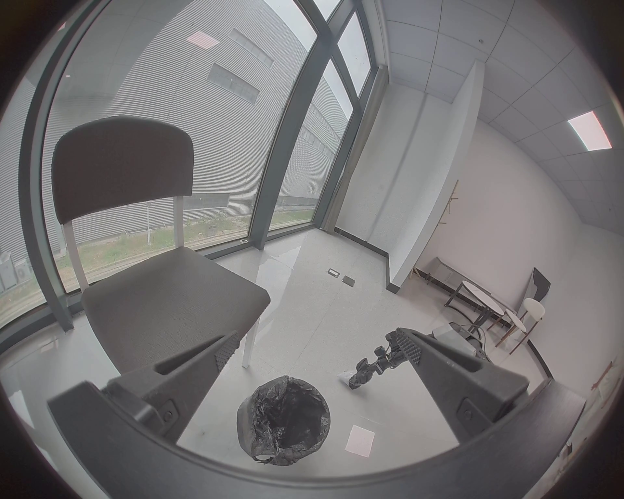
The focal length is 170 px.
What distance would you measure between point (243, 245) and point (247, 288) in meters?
1.071

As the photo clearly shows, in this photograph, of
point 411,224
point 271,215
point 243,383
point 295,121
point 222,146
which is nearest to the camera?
point 243,383

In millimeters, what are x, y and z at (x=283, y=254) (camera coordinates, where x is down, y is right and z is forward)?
(41, -276, 1642)

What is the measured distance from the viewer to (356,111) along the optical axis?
6.866ft

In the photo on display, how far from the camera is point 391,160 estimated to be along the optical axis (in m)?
2.381

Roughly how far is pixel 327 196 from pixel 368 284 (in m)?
1.595

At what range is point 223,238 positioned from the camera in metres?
1.262

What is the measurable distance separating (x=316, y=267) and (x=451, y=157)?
1.739 metres

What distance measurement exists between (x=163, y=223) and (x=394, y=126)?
320.3 centimetres

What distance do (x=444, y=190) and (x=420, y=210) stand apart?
56.7 cm

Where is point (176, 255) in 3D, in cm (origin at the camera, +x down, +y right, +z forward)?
(1.8, -41.7, 43.2)

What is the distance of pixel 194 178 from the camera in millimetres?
803

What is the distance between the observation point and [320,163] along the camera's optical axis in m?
2.114

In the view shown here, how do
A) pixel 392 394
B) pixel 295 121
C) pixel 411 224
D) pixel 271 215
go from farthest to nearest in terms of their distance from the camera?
pixel 411 224, pixel 271 215, pixel 295 121, pixel 392 394

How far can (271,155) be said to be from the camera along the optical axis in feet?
4.038

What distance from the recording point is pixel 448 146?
4.707 ft

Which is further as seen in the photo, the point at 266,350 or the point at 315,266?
the point at 315,266

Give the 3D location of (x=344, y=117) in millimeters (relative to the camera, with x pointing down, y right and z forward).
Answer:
(-1881, 460, 1988)

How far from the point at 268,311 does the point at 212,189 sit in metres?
0.851

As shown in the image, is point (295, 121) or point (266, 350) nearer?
point (266, 350)

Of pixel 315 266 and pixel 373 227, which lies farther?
pixel 373 227

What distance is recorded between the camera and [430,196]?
162.0 centimetres

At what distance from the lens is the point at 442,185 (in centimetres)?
129.6
